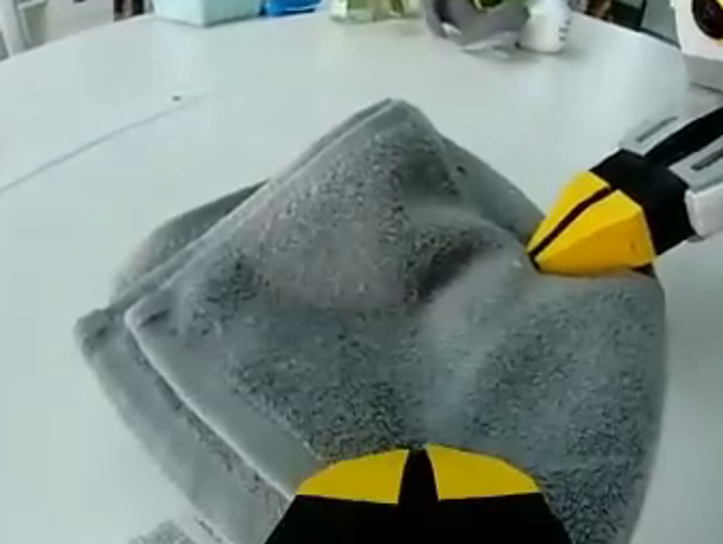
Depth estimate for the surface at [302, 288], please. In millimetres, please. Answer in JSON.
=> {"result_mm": 157}
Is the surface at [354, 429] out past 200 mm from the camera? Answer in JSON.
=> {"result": false}
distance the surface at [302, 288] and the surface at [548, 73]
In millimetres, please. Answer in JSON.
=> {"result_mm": 522}
